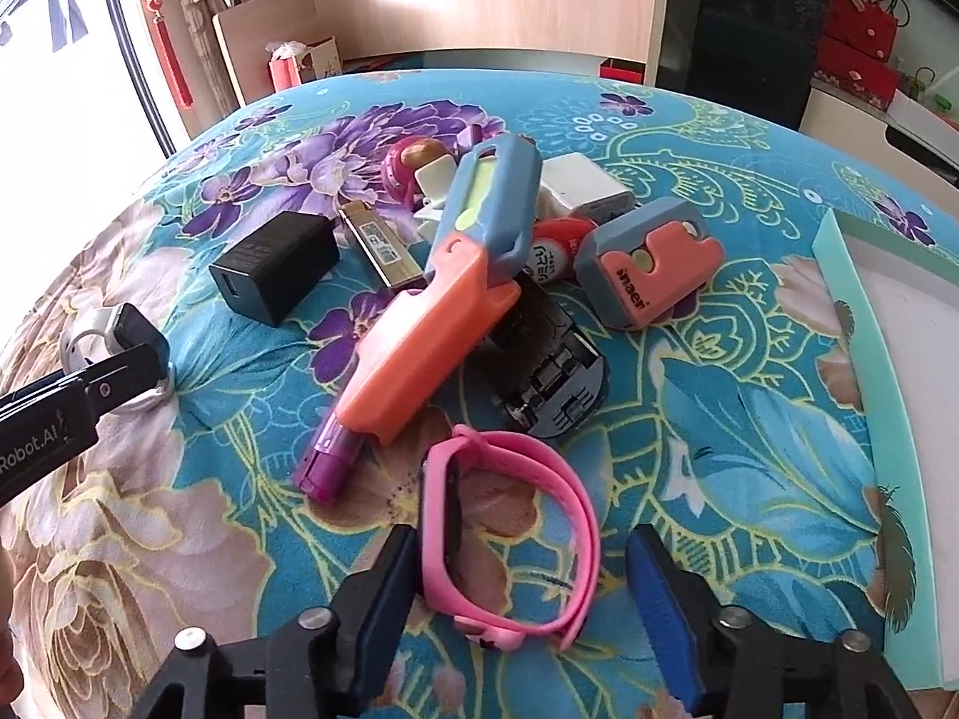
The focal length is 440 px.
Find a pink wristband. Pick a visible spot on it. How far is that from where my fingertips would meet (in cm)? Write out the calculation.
Where the fingertips would meet: pixel (522, 541), depth ≈ 12.9 cm
Pink wristband: pixel (519, 457), depth ≈ 12.8 cm
Forward = object depth - fingertip depth = 12.8 - 12.9 = -0.1 cm
Right of the fingertips ≈ -0.1 cm
Down from the fingertips ≈ -2.6 cm
Straight-line distance = √(forward² + right² + down²) = √((-0.1)² + (-0.1)² + (-2.6)²) = 2.6 cm
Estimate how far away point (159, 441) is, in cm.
14.5
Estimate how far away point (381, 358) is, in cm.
12.6
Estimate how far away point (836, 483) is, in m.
0.13
